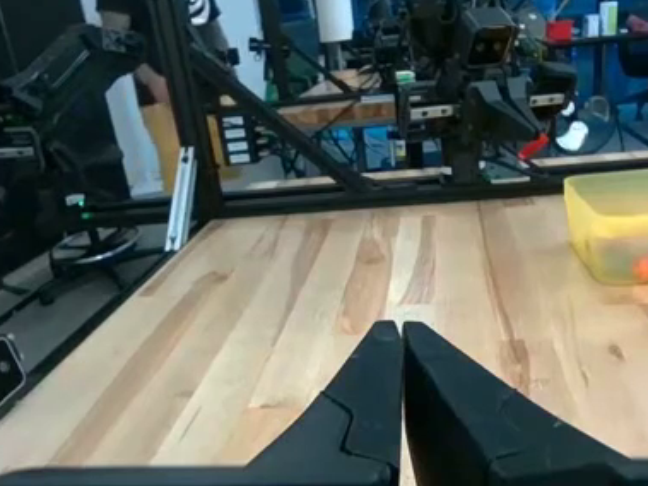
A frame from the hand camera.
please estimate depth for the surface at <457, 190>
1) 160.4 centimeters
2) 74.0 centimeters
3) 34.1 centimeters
2) 74.0 centimeters
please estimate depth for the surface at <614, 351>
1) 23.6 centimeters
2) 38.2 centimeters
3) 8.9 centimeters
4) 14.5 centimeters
2) 38.2 centimeters
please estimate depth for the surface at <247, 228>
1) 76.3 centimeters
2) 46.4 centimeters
1) 76.3 centimeters
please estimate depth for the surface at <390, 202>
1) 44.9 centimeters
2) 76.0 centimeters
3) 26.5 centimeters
2) 76.0 centimeters
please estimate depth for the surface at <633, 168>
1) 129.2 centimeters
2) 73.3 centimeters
2) 73.3 centimeters
